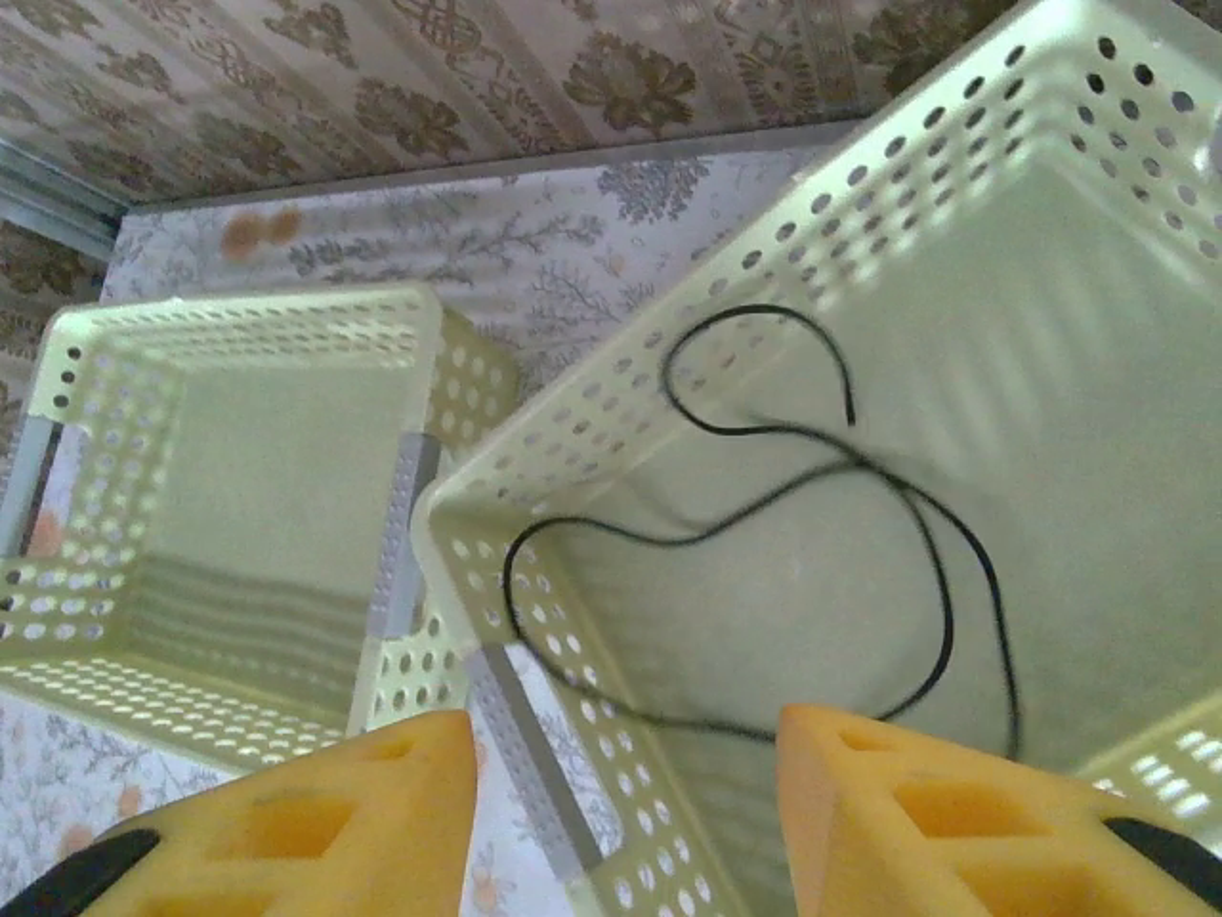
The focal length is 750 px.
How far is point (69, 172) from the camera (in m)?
0.57
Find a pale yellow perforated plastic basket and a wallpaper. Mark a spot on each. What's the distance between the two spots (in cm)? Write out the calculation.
Pale yellow perforated plastic basket: at (222, 612), depth ≈ 43.2 cm
Wallpaper: at (159, 100), depth ≈ 45.1 cm
Difference across the image ≈ 31.3 cm
Depth difference = 45.1 - 43.2 = 1.9 cm
Distance = √(difference across the image² + depth difference²) = √(31.3² + 1.9²) = 31.4 cm
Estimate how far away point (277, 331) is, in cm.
39.2
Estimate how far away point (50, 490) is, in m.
0.44
